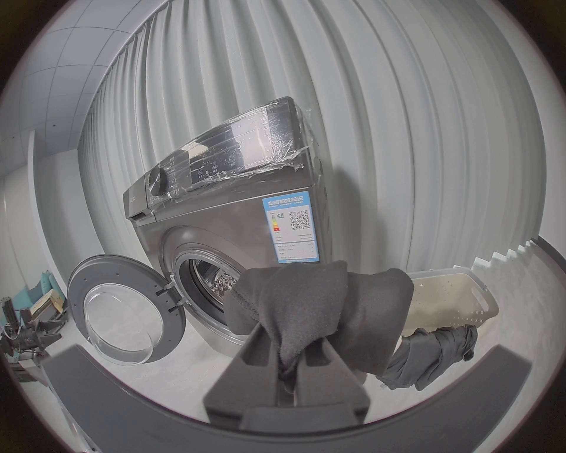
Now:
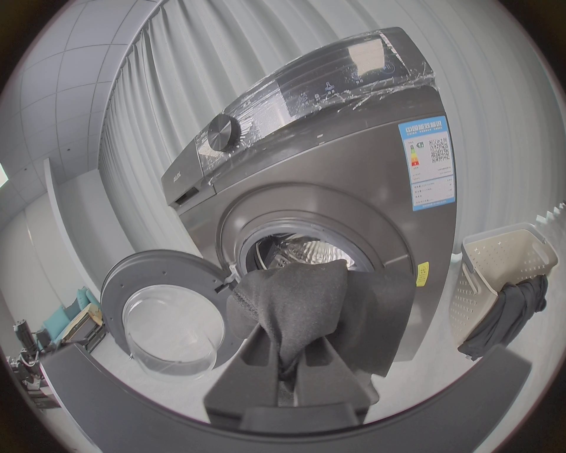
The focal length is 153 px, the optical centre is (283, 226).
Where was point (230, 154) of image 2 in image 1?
[162, 198]
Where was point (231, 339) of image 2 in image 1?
[169, 336]
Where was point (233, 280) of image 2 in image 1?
[172, 287]
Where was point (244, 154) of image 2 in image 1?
[170, 201]
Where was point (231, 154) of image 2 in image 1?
[163, 199]
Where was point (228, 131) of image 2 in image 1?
[159, 182]
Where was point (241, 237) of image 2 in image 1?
[175, 256]
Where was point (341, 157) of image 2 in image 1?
[224, 217]
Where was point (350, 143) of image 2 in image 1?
[229, 209]
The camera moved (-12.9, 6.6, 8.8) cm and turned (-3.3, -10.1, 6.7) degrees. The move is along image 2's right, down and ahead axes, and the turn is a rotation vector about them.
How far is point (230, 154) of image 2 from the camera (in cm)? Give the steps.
Same point in image 1: (162, 198)
Lens distortion: too large to triangulate
Estimated depth: about 22.1 cm
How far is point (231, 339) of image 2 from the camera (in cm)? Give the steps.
Same point in image 1: (169, 336)
Lens distortion: too large to triangulate
Estimated depth: about 39.9 cm
